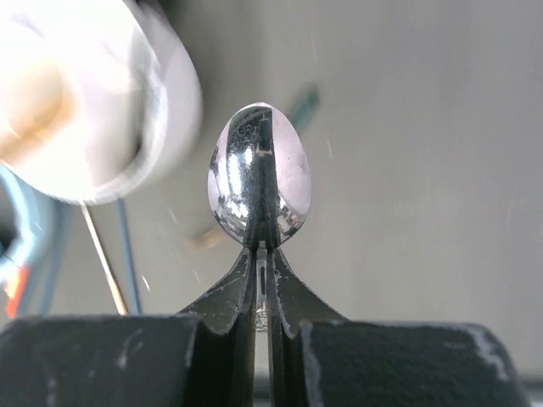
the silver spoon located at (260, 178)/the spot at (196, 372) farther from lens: the silver spoon located at (260, 178)
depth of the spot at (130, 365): 3.0 centimeters
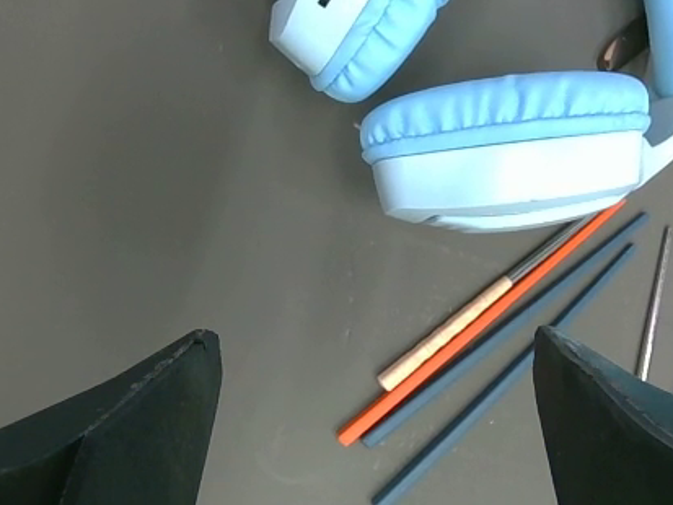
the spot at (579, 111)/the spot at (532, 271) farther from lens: the spot at (532, 271)
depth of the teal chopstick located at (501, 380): 31.1 centimeters
